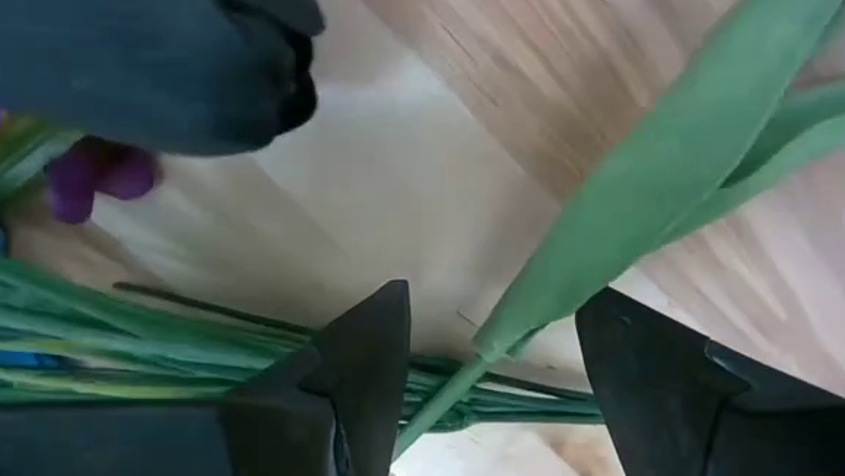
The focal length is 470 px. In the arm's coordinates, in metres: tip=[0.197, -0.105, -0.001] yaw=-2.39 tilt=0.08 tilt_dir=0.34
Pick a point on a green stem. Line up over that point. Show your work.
Green stem: pixel (482, 348)
Spot straight below the gripper: (492, 280)
Gap right in the picture ≈ -0.002 m
Gap up in the picture ≈ -0.014 m
Picture right, in the arm's axes = (cos(yaw), sin(yaw)) = (cos(-2.39), sin(-2.39)) = (-0.731, -0.683)
Picture up, in the arm's axes = (-sin(yaw), cos(yaw)) = (0.683, -0.731)
Move = gap right × picture right + gap up × picture up = -0.002 × (-0.731, -0.683) + (-0.014) × (0.683, -0.731) = (-0.008, 0.012) m
Goal = tip + move = (0.197, -0.105) + (-0.008, 0.012) = (0.189, -0.093) m
Distance to move = √((-0.008)² + 0.012²) = 0.014 m
Already lined up (within 0.02 m)? 0.014 < 0.02, so yes
